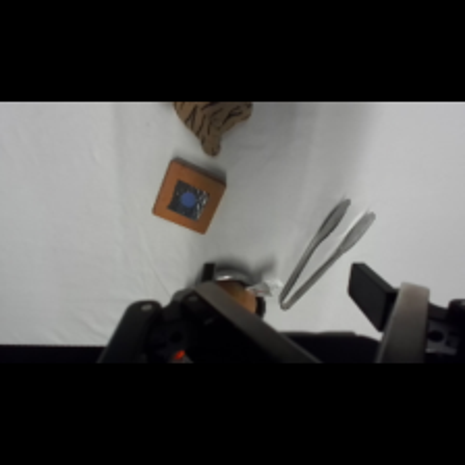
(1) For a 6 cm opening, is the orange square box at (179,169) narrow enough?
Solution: no
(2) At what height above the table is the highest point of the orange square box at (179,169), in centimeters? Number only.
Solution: 3.8
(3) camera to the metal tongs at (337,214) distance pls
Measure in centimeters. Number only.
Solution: 44.5
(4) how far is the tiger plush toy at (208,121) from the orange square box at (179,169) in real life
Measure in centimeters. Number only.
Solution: 9.0
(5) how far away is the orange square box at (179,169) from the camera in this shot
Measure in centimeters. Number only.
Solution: 37.0
